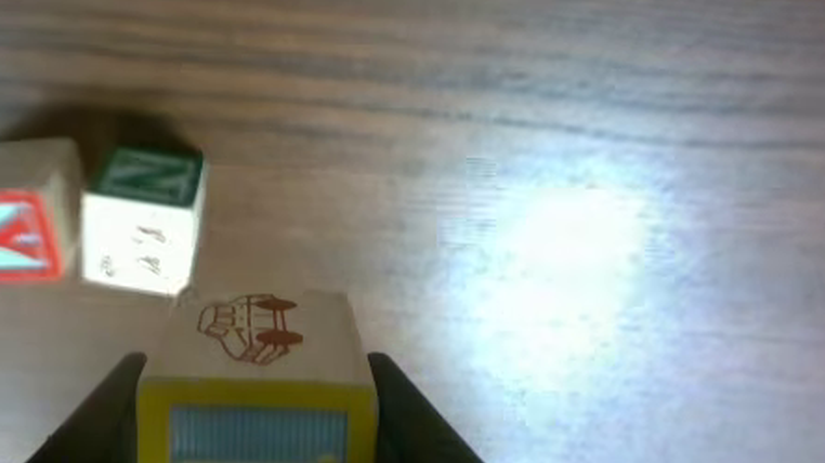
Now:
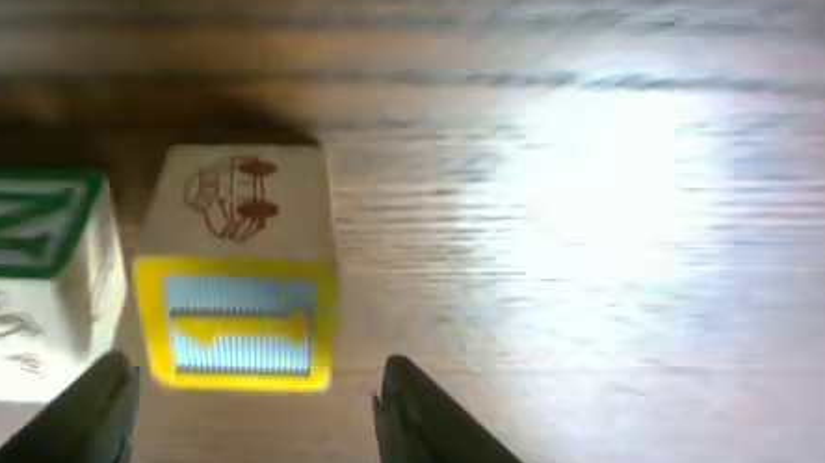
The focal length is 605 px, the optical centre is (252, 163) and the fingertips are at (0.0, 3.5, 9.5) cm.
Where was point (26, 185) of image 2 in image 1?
[159, 157]
